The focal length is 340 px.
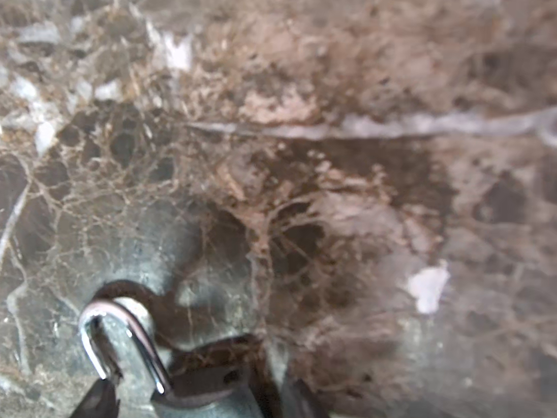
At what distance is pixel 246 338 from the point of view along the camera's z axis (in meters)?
0.097

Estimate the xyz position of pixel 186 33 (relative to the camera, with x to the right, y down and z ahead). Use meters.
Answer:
(-0.021, -0.037, 0.074)

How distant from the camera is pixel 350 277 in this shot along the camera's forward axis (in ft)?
0.293

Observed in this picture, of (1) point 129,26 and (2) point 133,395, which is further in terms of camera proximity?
(2) point 133,395

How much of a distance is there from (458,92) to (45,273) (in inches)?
4.62

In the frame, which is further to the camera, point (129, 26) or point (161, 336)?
point (161, 336)

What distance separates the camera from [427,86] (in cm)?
7.6

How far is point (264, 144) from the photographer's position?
3.18 inches

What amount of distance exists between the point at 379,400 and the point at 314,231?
0.047m

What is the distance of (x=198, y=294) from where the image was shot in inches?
3.71

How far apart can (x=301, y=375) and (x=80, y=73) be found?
0.096 metres

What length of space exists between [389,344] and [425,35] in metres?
0.066

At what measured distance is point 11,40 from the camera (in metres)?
0.076

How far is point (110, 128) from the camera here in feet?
0.267

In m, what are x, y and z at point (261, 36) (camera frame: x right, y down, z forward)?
(-0.004, -0.035, 0.074)

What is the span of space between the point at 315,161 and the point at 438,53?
1.14 inches

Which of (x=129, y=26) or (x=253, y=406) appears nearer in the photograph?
(x=129, y=26)

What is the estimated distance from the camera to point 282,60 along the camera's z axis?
7.5 cm

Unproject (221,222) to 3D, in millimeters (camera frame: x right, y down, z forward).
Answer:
(-15, 3, 87)

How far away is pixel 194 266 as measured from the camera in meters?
0.092

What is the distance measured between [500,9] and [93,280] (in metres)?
0.112
